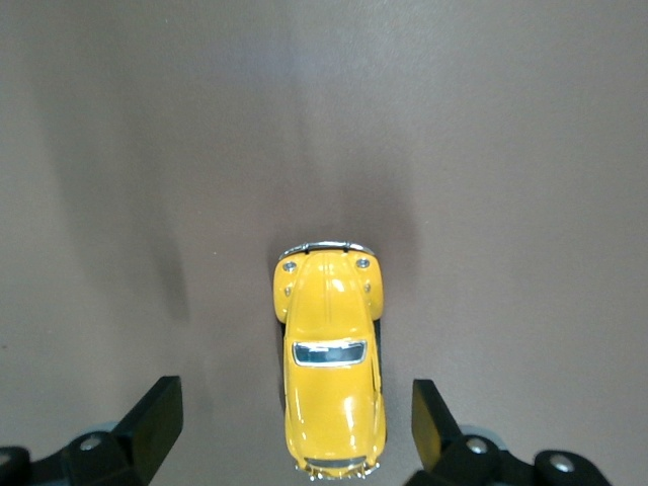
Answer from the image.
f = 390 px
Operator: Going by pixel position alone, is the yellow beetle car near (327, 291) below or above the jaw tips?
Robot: above
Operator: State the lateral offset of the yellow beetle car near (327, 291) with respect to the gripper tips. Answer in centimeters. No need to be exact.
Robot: 1 centimeter to the right
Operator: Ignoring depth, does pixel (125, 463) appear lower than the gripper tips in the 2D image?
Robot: yes
